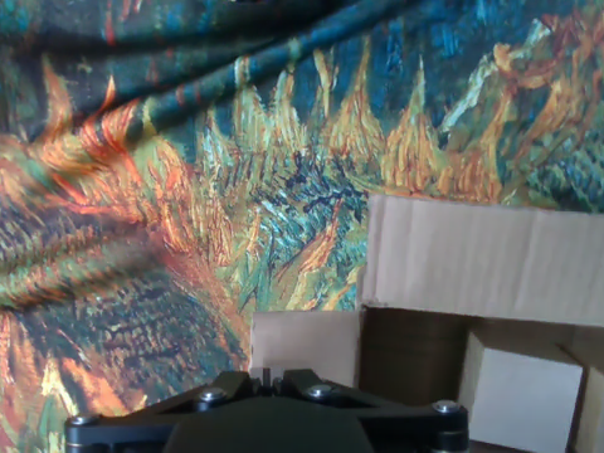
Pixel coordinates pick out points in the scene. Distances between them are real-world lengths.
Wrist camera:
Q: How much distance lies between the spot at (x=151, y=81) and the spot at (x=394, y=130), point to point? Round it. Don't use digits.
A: Seven inches
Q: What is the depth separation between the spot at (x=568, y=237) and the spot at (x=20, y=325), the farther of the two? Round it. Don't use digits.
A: Seven inches
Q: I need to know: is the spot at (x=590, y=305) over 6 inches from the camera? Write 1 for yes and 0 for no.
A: 1
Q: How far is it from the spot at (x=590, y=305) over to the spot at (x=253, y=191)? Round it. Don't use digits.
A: Nine inches
